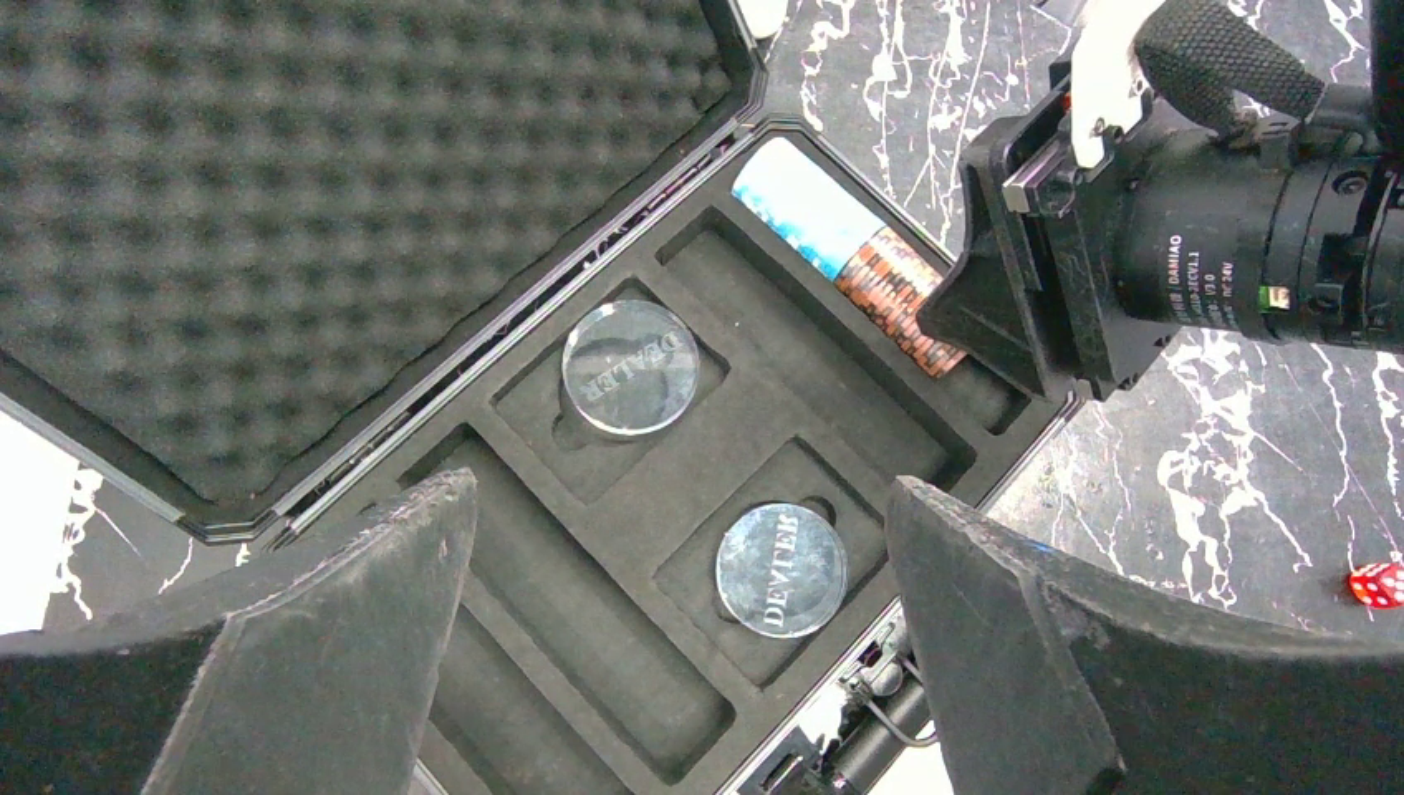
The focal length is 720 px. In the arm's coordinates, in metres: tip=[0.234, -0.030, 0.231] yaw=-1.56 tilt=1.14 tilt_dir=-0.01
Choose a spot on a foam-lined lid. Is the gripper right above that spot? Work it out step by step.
Foam-lined lid: at (305, 174)
Where the gripper would land: (660, 543)
Gap right in the image ≈ -0.145 m
Gap up in the image ≈ 0.141 m
Image right, in the arm's axes = (cos(yaw), sin(yaw)) = (cos(-1.56), sin(-1.56)) = (0.011, -1.000)
Image up, in the arm's axes = (-sin(yaw), cos(yaw)) = (1.000, 0.011)
Move = gap right × image right + gap up × image up = -0.145 × (0.011, -1.000) + 0.141 × (1.000, 0.011) = (0.139, 0.147) m
New position = tip + move = (0.234, -0.030) + (0.139, 0.147) = (0.373, 0.117) m
Length of the move = √(0.139² + 0.147²) = 0.202 m
Lined up (within 0.02 m)? 0.202 ≥ 0.02, so no
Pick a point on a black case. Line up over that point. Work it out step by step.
Black case: at (616, 694)
Where the gripper would land: (660, 543)
Gap right in the image ≈ -0.018 m
Gap up in the image ≈ -0.063 m
Image right, in the arm's axes = (cos(yaw), sin(yaw)) = (cos(-1.56), sin(-1.56)) = (0.011, -1.000)
Image up, in the arm's axes = (-sin(yaw), cos(yaw)) = (1.000, 0.011)
Move = gap right × image right + gap up × image up = -0.018 × (0.011, -1.000) + (-0.063) × (1.000, 0.011) = (-0.063, 0.017) m
New position = tip + move = (0.234, -0.030) + (-0.063, 0.017) = (0.171, -0.013) m
Length of the move = √((-0.063)² + 0.017²) = 0.065 m
Lined up before moving (within 0.02 m)? 0.065 ≥ 0.02, so no
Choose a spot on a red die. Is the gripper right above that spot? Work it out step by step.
Red die: at (1376, 580)
Where the gripper would land: (660, 543)
Gap right in the image ≈ 0.370 m
Gap up in the image ≈ -0.013 m
Image right, in the arm's axes = (cos(yaw), sin(yaw)) = (cos(-1.56), sin(-1.56)) = (0.011, -1.000)
Image up, in the arm's axes = (-sin(yaw), cos(yaw)) = (1.000, 0.011)
Move = gap right × image right + gap up × image up = 0.370 × (0.011, -1.000) + (-0.013) × (1.000, 0.011) = (-0.009, -0.370) m
New position = tip + move = (0.234, -0.030) + (-0.009, -0.370) = (0.225, -0.400) m
Length of the move = √((-0.009)² + (-0.370)²) = 0.370 m
Lined up (within 0.02 m)? 0.370 ≥ 0.02, so no
